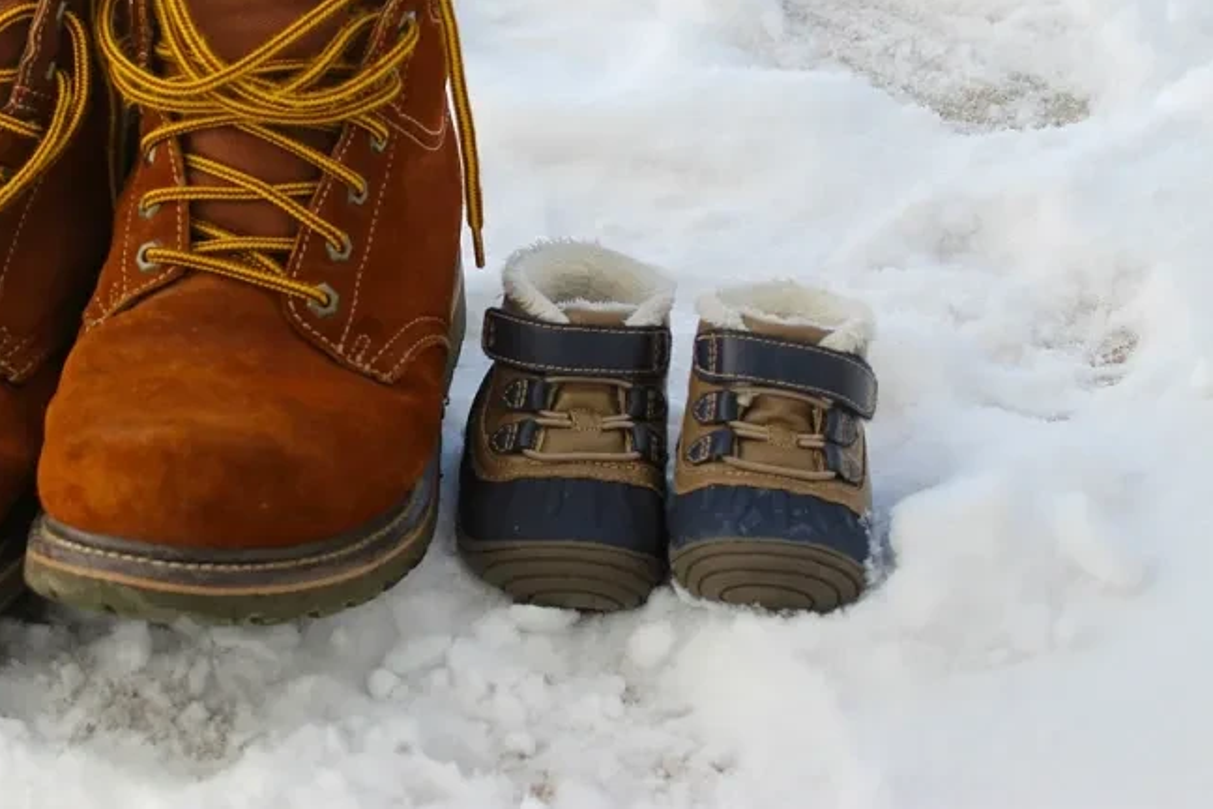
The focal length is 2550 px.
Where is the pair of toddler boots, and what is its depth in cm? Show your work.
Location: (614, 444)
Endpoints: (470, 418), (865, 465)
Apparent size = √((865 - 470)² + (465 - 418)²) = 398 px
Actual size ≈ 11.6 cm
Depth = focal length · actual size / apparent size = 2550 · 11.6 / 398 = 74.3 cm
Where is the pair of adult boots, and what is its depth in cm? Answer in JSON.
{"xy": [96, 235], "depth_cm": 82.1}
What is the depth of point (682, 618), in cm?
73.0
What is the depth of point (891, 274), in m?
0.916
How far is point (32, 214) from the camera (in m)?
0.795
